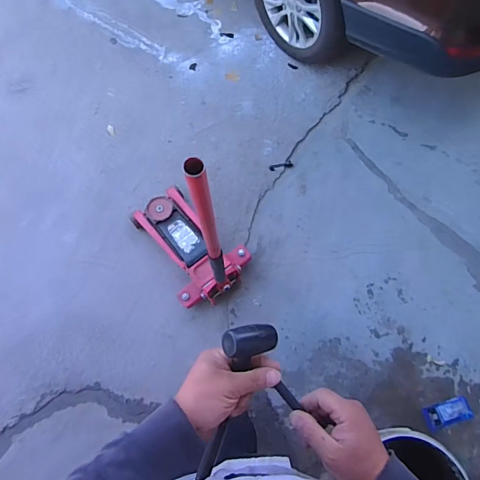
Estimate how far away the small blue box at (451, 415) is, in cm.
132.0
